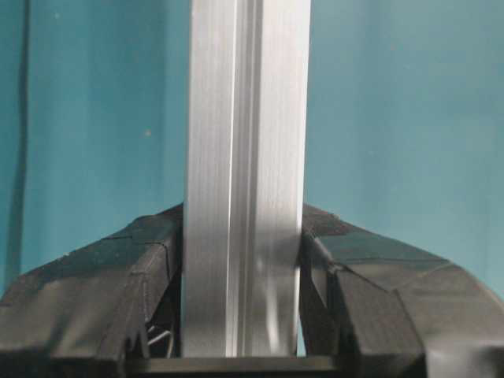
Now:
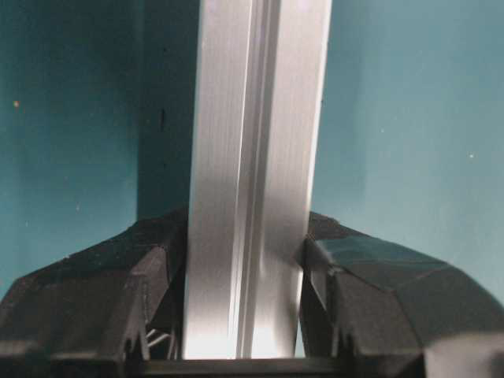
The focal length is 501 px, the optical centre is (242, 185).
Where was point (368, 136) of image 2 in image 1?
[321, 143]
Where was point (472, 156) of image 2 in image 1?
[375, 152]
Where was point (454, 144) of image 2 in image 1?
[366, 146]
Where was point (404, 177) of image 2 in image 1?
[341, 164]
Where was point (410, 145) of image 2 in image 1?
[343, 147]
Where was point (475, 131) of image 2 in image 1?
[376, 140]
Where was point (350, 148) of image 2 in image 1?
[313, 149]
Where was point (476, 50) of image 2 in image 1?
[372, 100]
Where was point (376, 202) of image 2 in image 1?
[328, 177]
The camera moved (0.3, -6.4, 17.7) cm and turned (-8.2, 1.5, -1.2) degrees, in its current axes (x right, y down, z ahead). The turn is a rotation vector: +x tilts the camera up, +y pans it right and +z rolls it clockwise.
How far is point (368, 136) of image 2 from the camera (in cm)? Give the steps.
In image 1: (321, 143)
Lens distortion: small
Without the rotation = (321, 143) rotated by (8.2, -1.5, 1.2) degrees = (311, 71)
Parallax in y = 71 - 136 = -65 px
Pixels from centre = 71 - 185 = -114 px
Depth = (focal length · move down - pixels from centre · move ahead) / parallax = (501 · (-6.4) - (-114) · 17.7) / (-65) = (-3206.4 - (-2017.8)) / (-65) = -1188.6 / (-65) = 18.3 cm
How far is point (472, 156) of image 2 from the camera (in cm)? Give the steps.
In image 1: (375, 152)
Lens distortion: small
Without the rotation = (375, 152) rotated by (8.2, -1.5, 1.2) degrees = (365, 82)
Parallax in x = 365 - 472 = -107 px
Pixels from centre = 365 - 242 = 123 px
Depth = (focal length · move right - pixels from centre · move ahead) / parallax = (501 · 0.3 - 123 · 17.7) / (-107) = (150.3 - 2177.1) / (-107) = -2026.8 / (-107) = 18.9 cm
